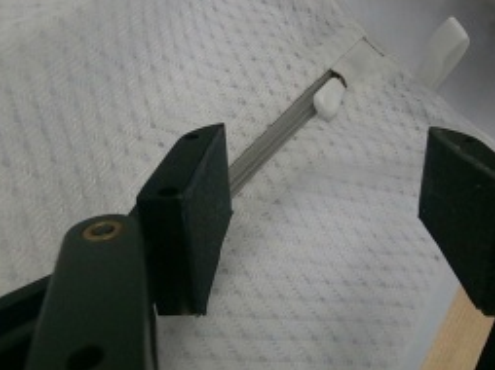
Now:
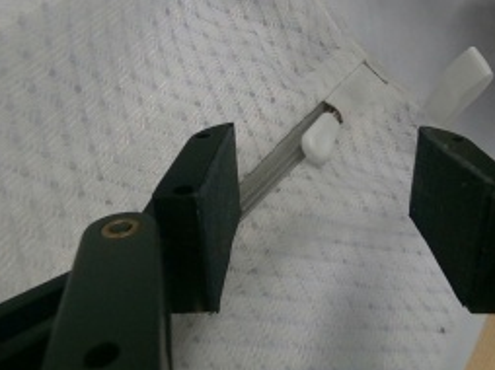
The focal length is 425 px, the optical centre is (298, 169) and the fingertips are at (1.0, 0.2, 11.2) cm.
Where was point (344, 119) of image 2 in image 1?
[348, 84]
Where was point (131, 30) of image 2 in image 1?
[172, 12]
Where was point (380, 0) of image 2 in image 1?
out of view
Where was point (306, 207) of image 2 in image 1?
[319, 150]
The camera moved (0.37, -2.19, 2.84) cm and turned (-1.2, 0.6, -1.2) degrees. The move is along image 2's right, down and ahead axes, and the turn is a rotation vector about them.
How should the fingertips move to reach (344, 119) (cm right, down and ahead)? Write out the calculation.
In image 1: (348, 84)
Lens distortion: small
Corrected for the turn = (348, 84) rotated by (1.2, -0.6, 1.2) degrees = (346, 76)
Shift in y = 76 − 119 = -43 px
Pixels from centre = 76 − 169 = -93 px
Depth = (focal length × move down − pixels from centre × move ahead) / shift = (425 × (-2.19) − (-93) × 2.84) / (-43) = (-930.75 − (-264.12)) / (-43) = -666.63 / (-43) = 15.5 cm
Right of the camera = (x − centre x) × depth / focal length = (344 − 298) × 15.5 / 425 = 1.7 cm
Down from the camera = (y − centre y) × depth / focal length = (119 − 169) × 15.5 / 425 = -1.8 cm
Offset = (right, down, depth) − fingertips = (1.7, -1.8, 15.5) − (1.0, 0.2, 11.2) = (0.7, -2.0, 4.3) cm
Between the fingers? no
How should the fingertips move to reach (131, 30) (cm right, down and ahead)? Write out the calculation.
In image 1: (172, 12)
Lens distortion: small
Corrected for the turn = (172, 12) rotated by (1.2, -0.6, 1.2) degrees = (170, -1)
Shift in x = 170 − 131 = 39 px
Pixels from centre = 170 − 298 = -128 px
Depth = (focal length × move right − pixels from centre × move ahead) / shift = (425 × 0.37 − (-128) × 2.84) / 39 = (157.25 − (-363.52)) / 39 = 520.77 / 39 = 13.4 cm
Right of the camera = (x − centre x) × depth / focal length = (131 − 298) × 13.4 / 425 = -5.3 cm
Down from the camera = (y − centre y) × depth / focal length = (30 − 169) × 13.4 / 425 = -4.4 cm
Offset = (right, down, depth) − fingertips = (-5.3, -4.4, 13.4) − (1.0, 0.2, 11.2) = (-6.3, -4.6, 2.2) cm
Between the fingers? no
